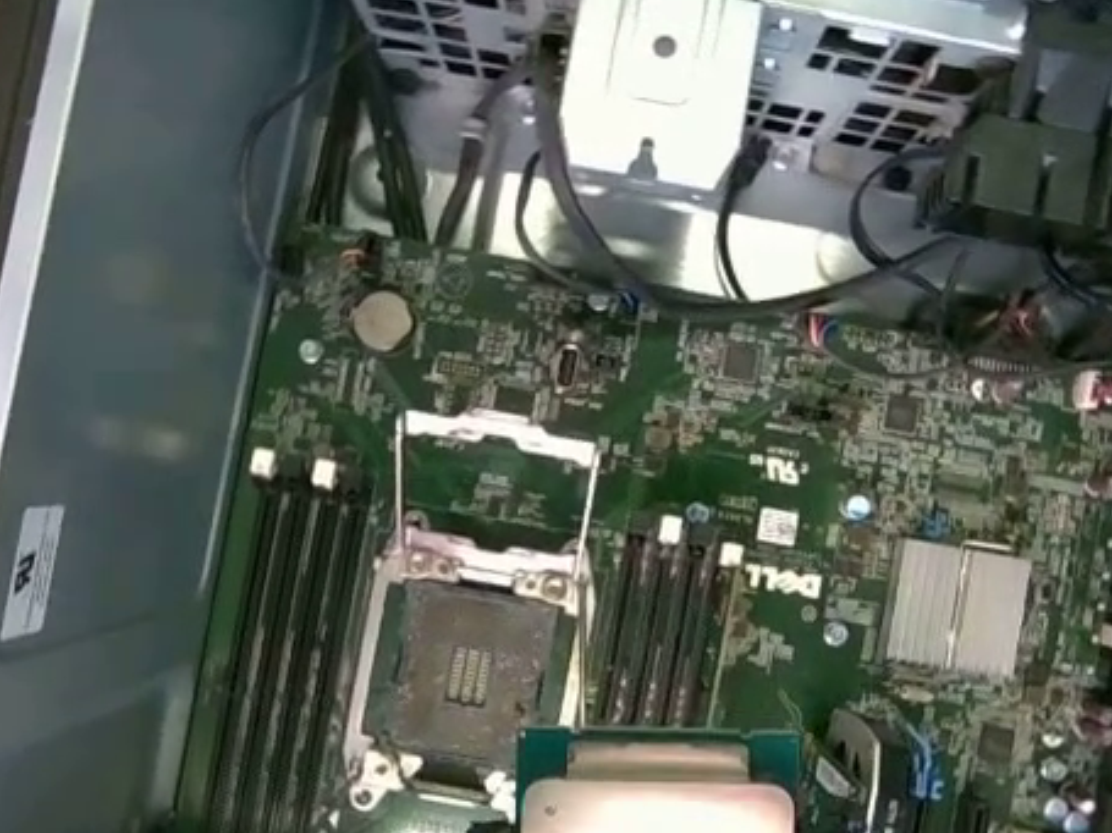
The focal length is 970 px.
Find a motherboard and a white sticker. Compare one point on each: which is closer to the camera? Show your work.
Motherboard: pixel (800, 414), depth ≈ 33.3 cm
White sticker: pixel (32, 572), depth ≈ 22.2 cm
Comparison: 22.2 < 33.3
Closer to the camera: white sticker
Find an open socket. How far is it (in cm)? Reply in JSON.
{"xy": [463, 655], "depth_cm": 32.9}
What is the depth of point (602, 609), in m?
0.332
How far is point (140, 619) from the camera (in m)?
0.282
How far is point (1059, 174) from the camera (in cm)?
26.2
